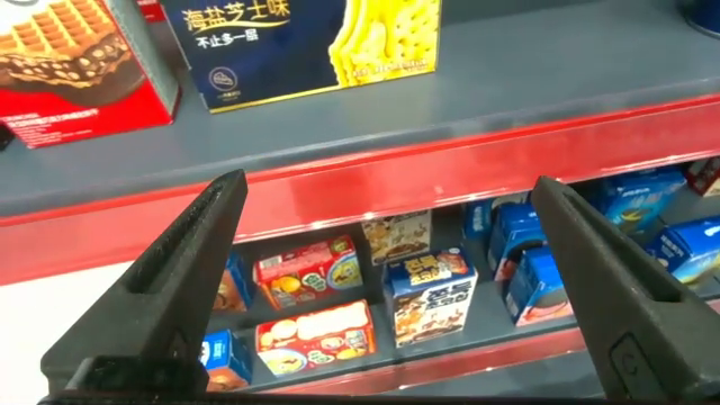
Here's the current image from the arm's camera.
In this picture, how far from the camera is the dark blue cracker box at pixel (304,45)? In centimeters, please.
22.9

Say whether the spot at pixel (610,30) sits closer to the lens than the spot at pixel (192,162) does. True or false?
false

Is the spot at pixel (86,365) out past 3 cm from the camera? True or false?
true

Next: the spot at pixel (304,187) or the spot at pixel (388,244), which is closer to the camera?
spot at pixel (304,187)

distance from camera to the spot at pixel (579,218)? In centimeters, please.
9.9

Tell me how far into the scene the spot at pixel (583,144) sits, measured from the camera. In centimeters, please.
22.8

